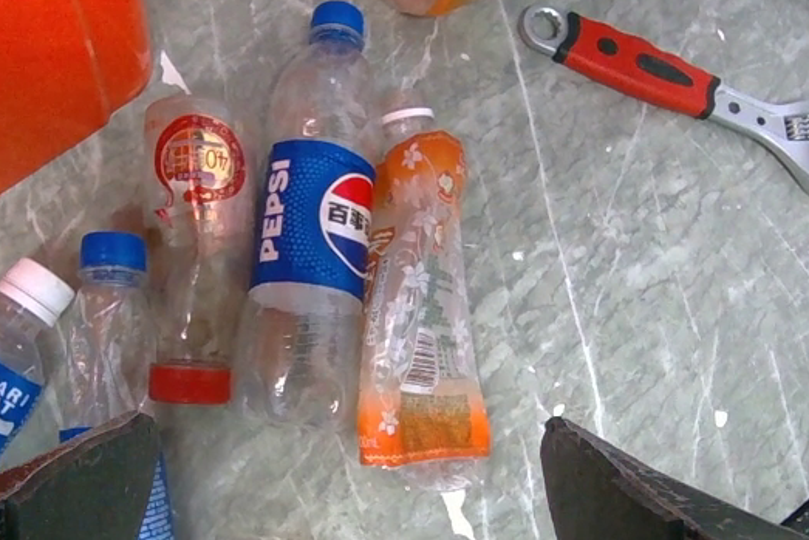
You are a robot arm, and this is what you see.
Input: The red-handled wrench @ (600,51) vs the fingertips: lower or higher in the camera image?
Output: The red-handled wrench @ (600,51) is higher in the camera image.
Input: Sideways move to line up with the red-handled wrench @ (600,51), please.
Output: From here, 5.7in to the right.
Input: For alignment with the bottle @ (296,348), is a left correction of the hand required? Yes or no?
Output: yes
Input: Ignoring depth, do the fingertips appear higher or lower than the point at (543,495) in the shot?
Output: The fingertips are higher in the shot.
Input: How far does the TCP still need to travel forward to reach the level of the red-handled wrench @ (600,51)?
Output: Roughly 13.0in.
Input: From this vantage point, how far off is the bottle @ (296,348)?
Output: Depth: 12.4in.
